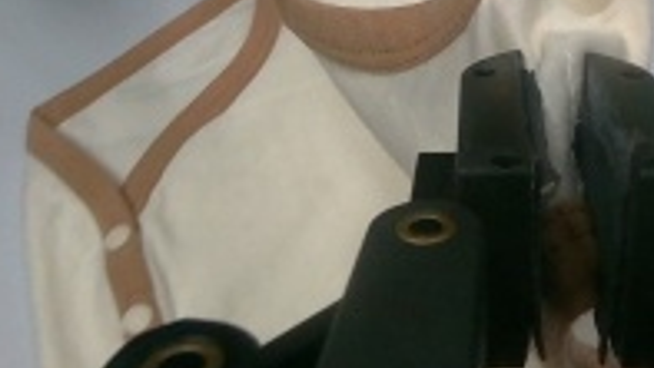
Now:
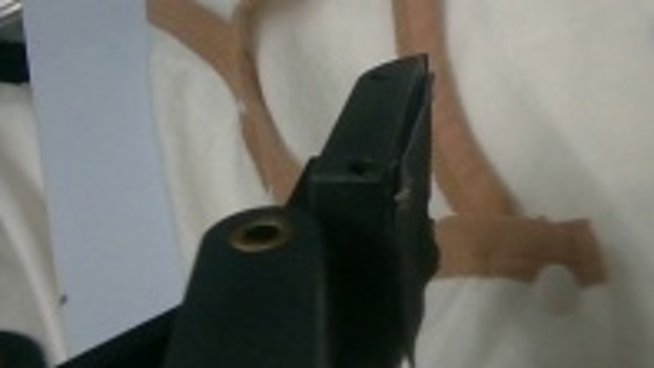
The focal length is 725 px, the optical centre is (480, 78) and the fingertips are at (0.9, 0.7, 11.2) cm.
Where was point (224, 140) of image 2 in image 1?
[87, 268]
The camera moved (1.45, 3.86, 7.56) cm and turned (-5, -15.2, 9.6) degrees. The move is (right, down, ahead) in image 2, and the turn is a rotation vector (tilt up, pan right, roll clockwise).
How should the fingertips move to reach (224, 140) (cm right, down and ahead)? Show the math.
In image 1: (87, 268)
Lens distortion: small
Corrected for the turn = (87, 268) rotated by (5, 15.2, -9.6) degrees = (341, 228)
Shift in x = 341 - 224 = 117 px
Pixels from centre = 341 - 480 = -139 px
Depth = (focal length * move right - pixels from centre * move ahead) / shift = (725 * 1.45 - (-139) * 7.56) / 117 = (1051.25 - (-1050.84)) / 117 = 2102.09 / 117 = 18.0 cm
Right of the camera = (x - centre x) * depth / focal length = (224 - 480) * 18.0 / 725 = -6.4 cm
Down from the camera = (y - centre y) * depth / focal length = (140 - 78) * 18.0 / 725 = 1.5 cm
Offset = (right, down, depth) - fingertips = (-6.4, 1.5, 18.0) - (0.9, 0.7, 11.2) = (-7.3, 0.8, 6.8) cm
Between the fingers? no
